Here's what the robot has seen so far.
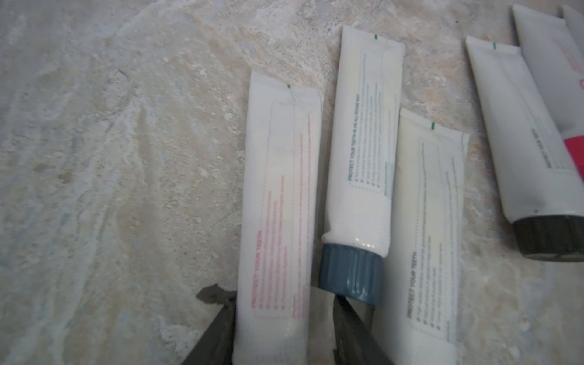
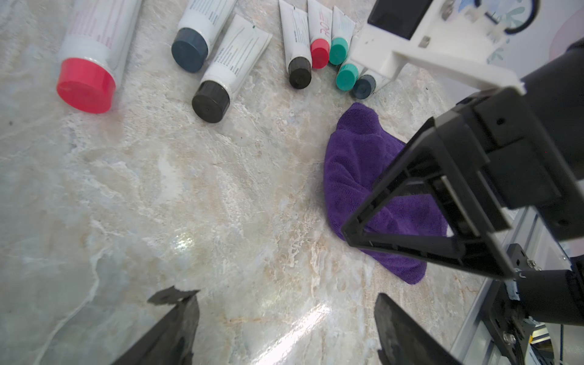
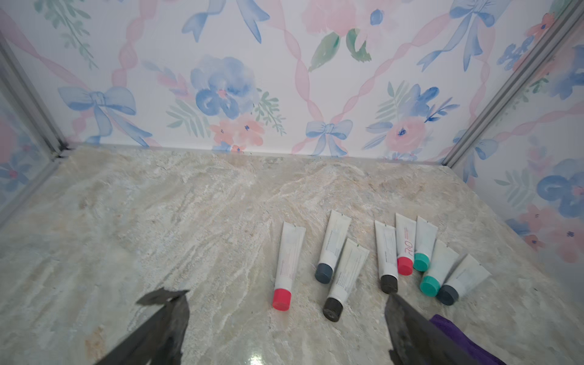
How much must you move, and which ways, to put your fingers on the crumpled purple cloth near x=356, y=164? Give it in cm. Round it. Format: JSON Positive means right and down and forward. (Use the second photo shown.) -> {"right_cm": 8, "down_cm": 0, "forward_cm": 15}
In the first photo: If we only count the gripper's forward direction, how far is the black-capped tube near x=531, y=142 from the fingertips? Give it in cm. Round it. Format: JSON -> {"result_cm": 6}
